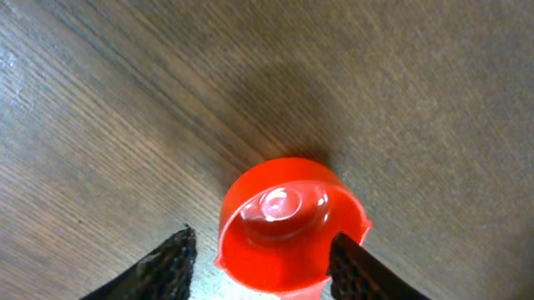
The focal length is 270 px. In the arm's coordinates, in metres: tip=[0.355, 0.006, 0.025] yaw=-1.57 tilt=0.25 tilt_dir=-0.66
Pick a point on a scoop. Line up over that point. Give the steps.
Scoop: pixel (289, 204)
Going straight down, the gripper lands at: (254, 207)
Gap right in the picture ≈ 0.017 m
Gap up in the picture ≈ 0.000 m
Picture right, in the arm's axes = (cos(yaw), sin(yaw)) = (cos(-1.57), sin(-1.57)) = (0.001, -1.000)
Picture up, in the arm's axes = (-sin(yaw), cos(yaw)) = (1.000, 0.001)
Move = gap right * picture right + gap up * picture up = 0.017 * (0.001, -1.000) + 0.000 * (1.000, 0.001) = (0.000, -0.017) m
Target = tip + move = (0.355, 0.006) + (0.000, -0.017) = (0.355, -0.011) m
Distance to move = sqrt(0.000^2 + (-0.017)^2) = 0.017 m
Lined up before moving (within 0.02 m)? 0.017 < 0.02, so yes
